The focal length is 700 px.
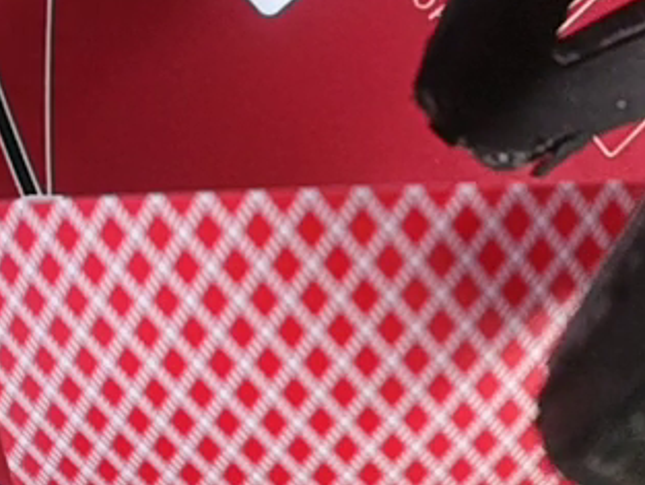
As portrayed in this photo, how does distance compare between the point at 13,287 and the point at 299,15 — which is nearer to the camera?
the point at 13,287

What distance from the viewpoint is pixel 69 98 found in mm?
170

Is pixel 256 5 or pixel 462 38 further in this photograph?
pixel 256 5

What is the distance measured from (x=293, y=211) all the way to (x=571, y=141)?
4.0cm

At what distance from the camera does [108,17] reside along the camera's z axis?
166mm

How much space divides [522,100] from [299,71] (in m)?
0.104

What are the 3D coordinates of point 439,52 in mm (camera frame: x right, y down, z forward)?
(12, -19, 69)

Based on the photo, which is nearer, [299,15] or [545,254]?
[545,254]

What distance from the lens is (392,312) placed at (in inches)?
2.14

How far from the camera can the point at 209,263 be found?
0.178ft

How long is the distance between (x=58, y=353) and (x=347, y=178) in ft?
0.407

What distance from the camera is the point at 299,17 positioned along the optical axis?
0.545 feet

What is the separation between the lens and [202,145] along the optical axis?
6.83 inches

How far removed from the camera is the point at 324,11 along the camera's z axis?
0.166 metres

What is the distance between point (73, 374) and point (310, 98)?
12.4 cm

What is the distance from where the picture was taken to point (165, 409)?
0.058 meters

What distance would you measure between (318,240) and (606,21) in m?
0.045

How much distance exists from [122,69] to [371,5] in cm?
6.5

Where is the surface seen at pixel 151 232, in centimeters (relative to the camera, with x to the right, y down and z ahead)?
(-1.3, -0.1, 5.4)

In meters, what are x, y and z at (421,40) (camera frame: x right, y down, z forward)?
(0.025, -0.050, 0.167)

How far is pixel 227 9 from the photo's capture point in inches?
6.52
